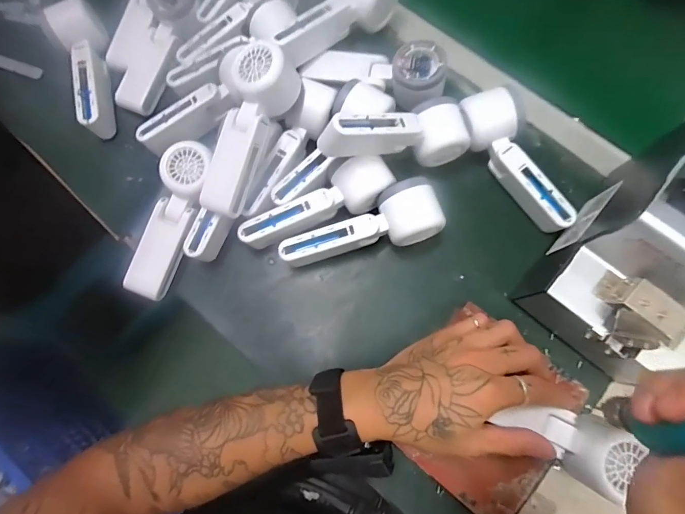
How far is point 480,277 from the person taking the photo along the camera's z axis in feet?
1.327

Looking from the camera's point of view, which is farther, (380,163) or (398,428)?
(380,163)

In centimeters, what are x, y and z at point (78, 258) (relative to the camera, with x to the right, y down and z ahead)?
(-48.1, 0.2, 70.1)

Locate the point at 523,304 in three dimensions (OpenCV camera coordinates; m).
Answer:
(0.185, 0.049, 0.394)

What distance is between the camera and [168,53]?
1.433 feet

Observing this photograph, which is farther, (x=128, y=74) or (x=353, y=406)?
(x=128, y=74)

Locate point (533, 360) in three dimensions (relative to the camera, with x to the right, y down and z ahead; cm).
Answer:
(15.2, 8.3, 30.8)

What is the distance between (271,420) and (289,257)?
14.9cm

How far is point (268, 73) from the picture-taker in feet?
1.143

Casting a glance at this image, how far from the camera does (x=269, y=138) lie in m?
0.390

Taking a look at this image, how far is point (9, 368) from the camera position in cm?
78.3

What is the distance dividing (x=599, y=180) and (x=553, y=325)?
16.9cm

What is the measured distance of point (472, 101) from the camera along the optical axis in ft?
1.294

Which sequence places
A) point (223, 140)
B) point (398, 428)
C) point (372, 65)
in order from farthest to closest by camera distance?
point (372, 65) → point (223, 140) → point (398, 428)

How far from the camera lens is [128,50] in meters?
0.440

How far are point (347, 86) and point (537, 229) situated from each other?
0.251m

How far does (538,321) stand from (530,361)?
98 mm

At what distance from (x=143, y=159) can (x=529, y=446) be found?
46.8 cm

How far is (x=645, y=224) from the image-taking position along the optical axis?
0.266 meters

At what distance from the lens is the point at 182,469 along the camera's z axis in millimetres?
306

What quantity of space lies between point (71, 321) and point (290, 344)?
2.132 ft

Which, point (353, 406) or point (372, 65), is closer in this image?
point (353, 406)

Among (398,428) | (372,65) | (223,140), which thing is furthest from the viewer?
(372,65)
